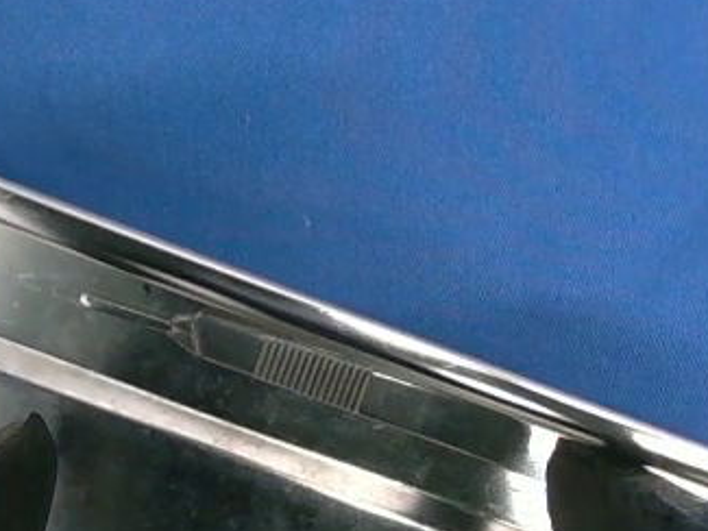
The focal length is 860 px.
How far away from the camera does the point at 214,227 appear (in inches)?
6.15

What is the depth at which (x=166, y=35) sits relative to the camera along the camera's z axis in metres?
0.15

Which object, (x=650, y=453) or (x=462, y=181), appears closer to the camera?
(x=650, y=453)

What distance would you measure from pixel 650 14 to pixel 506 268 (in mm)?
52

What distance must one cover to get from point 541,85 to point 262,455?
0.09 m

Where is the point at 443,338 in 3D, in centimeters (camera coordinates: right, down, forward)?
(1.6, 1.4, 15.9)

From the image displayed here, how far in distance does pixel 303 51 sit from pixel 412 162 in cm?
2.8

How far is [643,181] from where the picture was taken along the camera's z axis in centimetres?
16.1

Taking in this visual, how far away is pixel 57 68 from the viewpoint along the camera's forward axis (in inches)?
6.03

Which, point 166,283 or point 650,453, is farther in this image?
point 166,283

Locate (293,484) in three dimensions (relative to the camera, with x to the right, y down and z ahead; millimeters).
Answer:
(-12, 42, 159)

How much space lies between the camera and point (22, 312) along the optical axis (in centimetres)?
15.4

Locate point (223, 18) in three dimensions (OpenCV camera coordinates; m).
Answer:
(-0.023, -0.044, 0.155)

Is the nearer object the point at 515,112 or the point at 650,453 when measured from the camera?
the point at 650,453

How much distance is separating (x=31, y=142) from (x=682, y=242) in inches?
4.75

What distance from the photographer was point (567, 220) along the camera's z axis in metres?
0.16

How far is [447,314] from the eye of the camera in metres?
0.16

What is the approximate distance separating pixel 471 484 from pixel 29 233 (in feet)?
0.31

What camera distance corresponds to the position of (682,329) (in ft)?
0.53

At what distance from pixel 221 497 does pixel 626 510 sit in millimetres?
78

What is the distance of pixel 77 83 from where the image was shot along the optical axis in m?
0.15
